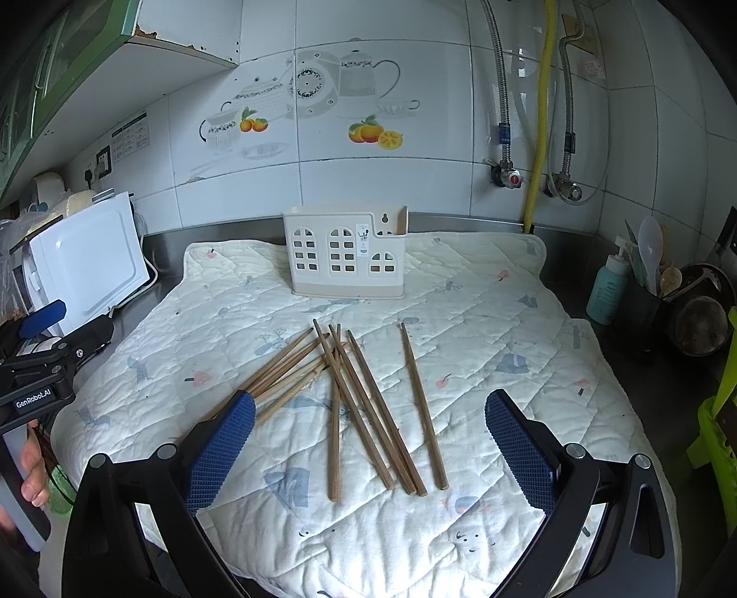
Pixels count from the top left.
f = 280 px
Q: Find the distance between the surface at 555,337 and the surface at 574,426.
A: Roughly 15.7 cm.
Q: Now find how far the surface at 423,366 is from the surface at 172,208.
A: Roughly 67.3 cm.
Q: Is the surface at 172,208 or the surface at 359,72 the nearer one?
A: The surface at 359,72.
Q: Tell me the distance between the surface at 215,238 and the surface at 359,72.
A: Roughly 46.4 cm.
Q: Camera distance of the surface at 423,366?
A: Roughly 32.2 cm.
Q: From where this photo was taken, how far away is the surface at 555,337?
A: Roughly 34.3 cm.
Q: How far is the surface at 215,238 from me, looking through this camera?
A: Roughly 56.2 cm.
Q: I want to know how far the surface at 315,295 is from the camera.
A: Roughly 47.3 cm.
